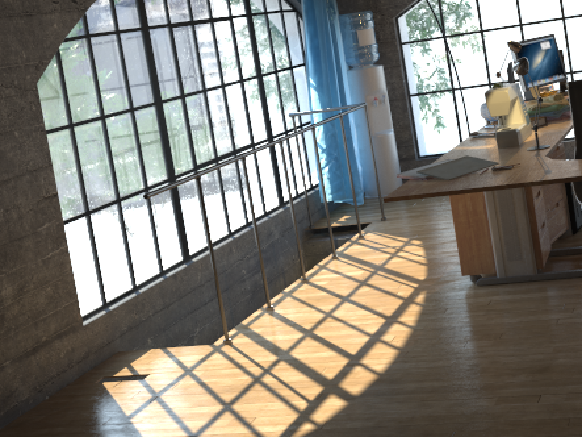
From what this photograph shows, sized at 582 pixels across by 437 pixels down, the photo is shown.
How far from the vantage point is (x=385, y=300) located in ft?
19.5

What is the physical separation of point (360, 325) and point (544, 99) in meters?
1.61

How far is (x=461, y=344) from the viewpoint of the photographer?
4.97 meters

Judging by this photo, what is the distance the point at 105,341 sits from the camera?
581 cm

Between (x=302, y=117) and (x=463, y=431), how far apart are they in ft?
78.8

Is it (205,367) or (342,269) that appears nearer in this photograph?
(205,367)

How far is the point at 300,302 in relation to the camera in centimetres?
624

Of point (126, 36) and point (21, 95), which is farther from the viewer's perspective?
point (126, 36)

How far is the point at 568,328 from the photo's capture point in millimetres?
4910

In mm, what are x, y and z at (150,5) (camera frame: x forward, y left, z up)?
(34577, 4201, 6352)

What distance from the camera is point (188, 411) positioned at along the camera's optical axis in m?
4.76

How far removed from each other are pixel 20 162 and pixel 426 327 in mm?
1978

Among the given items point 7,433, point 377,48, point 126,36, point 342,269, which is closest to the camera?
point 7,433

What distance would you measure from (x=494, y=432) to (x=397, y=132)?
566cm

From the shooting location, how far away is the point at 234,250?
7266 millimetres

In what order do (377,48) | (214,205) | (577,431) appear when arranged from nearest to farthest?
(577,431) < (377,48) < (214,205)

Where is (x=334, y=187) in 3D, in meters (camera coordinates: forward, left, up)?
(8.55, -0.32, 0.23)

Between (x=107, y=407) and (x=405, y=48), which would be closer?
(x=107, y=407)

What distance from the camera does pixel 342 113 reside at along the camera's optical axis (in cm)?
754

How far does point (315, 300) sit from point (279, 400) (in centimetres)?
156

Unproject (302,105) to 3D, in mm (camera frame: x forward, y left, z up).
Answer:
(27944, -290, 2720)

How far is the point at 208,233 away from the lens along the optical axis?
559 centimetres

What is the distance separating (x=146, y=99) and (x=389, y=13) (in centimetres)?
2523
